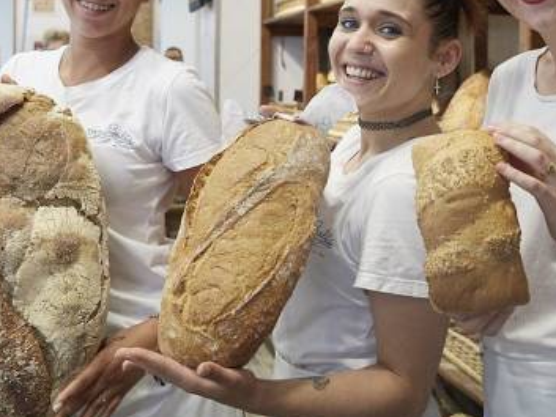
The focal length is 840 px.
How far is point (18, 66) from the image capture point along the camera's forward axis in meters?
1.72

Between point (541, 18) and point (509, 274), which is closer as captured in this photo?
point (509, 274)

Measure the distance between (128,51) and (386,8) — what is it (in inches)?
23.5

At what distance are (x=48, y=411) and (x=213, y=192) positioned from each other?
407 millimetres

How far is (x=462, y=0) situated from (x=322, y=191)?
16.0 inches

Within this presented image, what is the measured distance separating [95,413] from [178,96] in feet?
1.86

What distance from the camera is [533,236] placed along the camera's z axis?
120 cm

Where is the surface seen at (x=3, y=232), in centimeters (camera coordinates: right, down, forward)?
(-40, 3, 126)

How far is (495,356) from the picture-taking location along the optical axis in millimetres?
1292

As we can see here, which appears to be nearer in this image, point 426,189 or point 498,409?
point 426,189

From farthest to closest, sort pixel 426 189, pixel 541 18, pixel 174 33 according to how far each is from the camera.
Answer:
pixel 174 33 → pixel 541 18 → pixel 426 189

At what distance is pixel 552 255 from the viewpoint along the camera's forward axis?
1181 millimetres

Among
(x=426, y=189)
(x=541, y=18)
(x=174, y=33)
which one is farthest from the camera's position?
(x=174, y=33)

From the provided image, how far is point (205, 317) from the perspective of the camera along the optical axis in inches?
40.9

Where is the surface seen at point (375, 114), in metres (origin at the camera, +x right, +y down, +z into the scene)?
(0.15, -0.14, 1.25)

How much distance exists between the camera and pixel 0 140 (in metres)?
1.32

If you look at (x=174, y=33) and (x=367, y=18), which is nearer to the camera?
(x=367, y=18)

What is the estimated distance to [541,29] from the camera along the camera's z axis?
1.18 m

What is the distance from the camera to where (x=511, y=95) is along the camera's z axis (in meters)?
1.33

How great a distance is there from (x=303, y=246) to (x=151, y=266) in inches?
20.2

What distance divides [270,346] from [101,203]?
3248 millimetres

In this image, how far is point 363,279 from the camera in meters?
1.11

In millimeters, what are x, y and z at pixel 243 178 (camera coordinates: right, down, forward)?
(-45, -40, 1109)
